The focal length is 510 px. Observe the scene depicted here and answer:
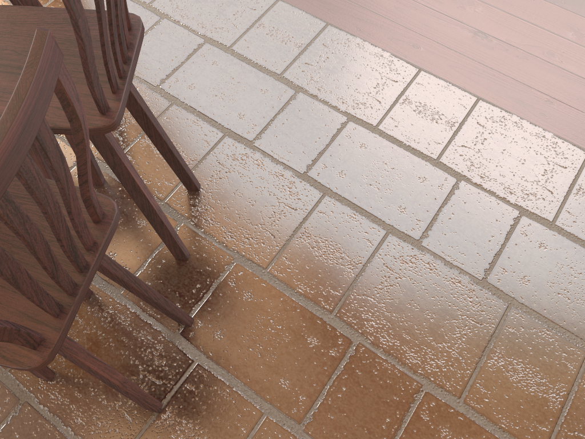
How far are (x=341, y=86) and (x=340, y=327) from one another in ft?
3.69

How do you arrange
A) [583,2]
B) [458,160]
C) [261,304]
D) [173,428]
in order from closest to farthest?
[173,428]
[261,304]
[458,160]
[583,2]

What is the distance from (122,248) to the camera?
1967 millimetres

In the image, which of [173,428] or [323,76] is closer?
[173,428]

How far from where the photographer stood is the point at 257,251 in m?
1.96

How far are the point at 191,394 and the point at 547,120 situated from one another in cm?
188

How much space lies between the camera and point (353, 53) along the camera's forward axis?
2425 mm

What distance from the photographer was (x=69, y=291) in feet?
3.22

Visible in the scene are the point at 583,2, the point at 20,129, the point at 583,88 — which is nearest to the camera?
the point at 20,129

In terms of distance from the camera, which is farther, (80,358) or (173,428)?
(173,428)

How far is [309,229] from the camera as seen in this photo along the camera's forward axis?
6.58 ft

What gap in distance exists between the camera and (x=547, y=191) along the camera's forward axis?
2089 millimetres

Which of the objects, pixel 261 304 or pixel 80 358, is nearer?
pixel 80 358

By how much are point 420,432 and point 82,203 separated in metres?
1.29

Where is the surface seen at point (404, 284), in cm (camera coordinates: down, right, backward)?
(25, 42, -191)

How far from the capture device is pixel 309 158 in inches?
84.9

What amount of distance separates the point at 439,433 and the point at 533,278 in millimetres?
690

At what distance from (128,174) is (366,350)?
100 centimetres

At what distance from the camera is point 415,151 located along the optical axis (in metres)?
2.18

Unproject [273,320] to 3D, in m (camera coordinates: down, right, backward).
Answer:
(0.37, -0.07, -1.84)

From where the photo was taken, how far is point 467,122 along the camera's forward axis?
2.25 metres

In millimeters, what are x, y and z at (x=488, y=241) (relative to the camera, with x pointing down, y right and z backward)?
(86, 767, -1986)

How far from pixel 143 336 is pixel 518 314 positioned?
1.36m
